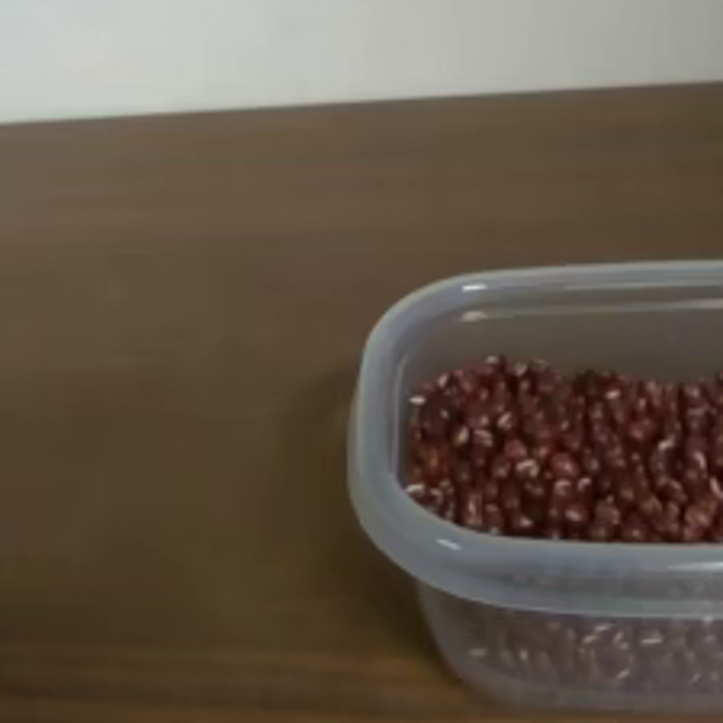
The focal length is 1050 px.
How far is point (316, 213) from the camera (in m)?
0.514
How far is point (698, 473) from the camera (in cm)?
27.3
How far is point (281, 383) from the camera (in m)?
0.398
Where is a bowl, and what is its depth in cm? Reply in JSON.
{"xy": [576, 624], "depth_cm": 23.9}
